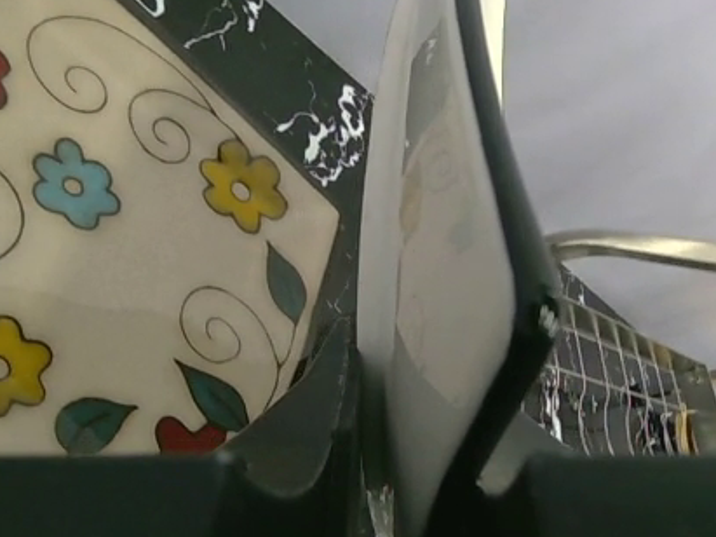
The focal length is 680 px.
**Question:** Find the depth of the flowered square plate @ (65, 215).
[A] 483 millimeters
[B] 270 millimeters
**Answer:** [B]

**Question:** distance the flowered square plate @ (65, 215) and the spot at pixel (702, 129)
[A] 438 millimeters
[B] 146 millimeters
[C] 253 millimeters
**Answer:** [A]

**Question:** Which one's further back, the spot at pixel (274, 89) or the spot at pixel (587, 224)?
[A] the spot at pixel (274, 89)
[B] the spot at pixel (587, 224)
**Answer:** [B]

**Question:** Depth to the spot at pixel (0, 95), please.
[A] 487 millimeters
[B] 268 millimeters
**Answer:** [B]

